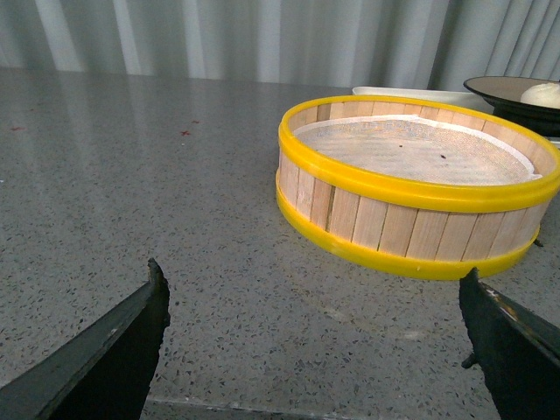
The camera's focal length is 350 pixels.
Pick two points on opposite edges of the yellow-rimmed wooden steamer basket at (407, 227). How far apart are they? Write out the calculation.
True size: about 18.2 cm
Opposite edges: (279, 164), (544, 211)
Size in the image = sqrt((544 - 279)^2 + (211 - 164)^2) = 269 px
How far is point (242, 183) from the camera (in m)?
0.34
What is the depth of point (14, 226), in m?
0.26
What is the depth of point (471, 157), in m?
0.34
